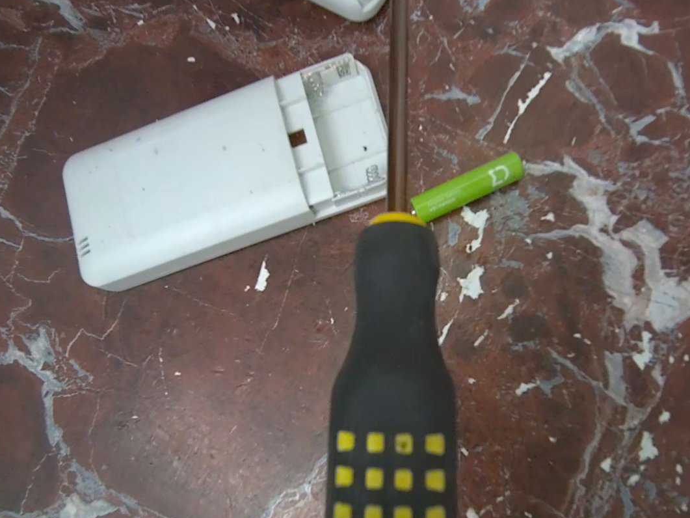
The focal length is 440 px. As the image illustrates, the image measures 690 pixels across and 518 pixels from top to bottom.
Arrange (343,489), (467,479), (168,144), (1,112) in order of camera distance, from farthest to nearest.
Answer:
(1,112) → (168,144) → (467,479) → (343,489)

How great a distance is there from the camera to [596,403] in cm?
14.8

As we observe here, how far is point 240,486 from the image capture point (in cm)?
16.7

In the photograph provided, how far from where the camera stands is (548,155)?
0.557 ft

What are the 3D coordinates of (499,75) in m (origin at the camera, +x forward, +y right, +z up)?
(0.180, 0.063, 0.069)

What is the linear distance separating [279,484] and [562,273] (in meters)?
0.13

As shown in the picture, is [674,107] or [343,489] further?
[674,107]

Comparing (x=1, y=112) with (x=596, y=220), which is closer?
(x=596, y=220)

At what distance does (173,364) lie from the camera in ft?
0.60

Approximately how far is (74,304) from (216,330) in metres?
0.06

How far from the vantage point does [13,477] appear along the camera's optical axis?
185 mm

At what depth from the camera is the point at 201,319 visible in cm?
18.4

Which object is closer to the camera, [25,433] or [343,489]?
[343,489]

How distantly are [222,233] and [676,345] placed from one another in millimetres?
172

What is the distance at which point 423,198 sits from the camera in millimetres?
167

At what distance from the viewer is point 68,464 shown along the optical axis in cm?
18.2

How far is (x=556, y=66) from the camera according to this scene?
0.579 feet

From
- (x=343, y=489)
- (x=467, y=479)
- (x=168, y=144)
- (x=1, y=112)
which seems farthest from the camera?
(x=1, y=112)

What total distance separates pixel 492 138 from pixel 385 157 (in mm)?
44

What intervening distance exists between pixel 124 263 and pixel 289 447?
0.09 m

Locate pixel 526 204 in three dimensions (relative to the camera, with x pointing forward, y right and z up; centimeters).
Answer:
(16.8, 7.1, 1.9)

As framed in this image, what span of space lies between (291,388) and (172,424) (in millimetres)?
50

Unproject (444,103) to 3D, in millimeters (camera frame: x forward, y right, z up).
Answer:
(182, 41, 58)
